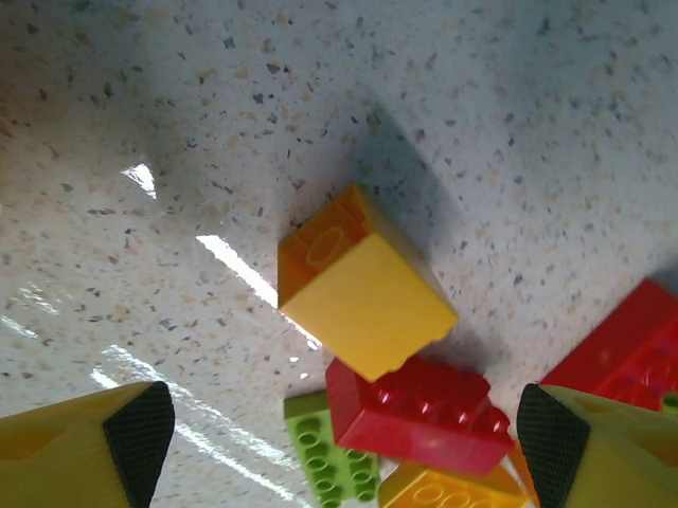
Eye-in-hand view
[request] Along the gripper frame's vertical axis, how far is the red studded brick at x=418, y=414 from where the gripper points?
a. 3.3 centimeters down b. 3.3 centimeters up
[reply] a
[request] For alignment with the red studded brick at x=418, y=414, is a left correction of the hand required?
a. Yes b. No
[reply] b
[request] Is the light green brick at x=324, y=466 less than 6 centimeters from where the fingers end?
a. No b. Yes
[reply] a
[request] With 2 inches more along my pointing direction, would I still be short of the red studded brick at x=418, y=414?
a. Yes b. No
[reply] b
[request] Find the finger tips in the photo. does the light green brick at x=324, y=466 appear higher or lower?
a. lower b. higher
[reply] a
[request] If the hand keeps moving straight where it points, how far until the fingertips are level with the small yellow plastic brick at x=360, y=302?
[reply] 1.9 centimeters
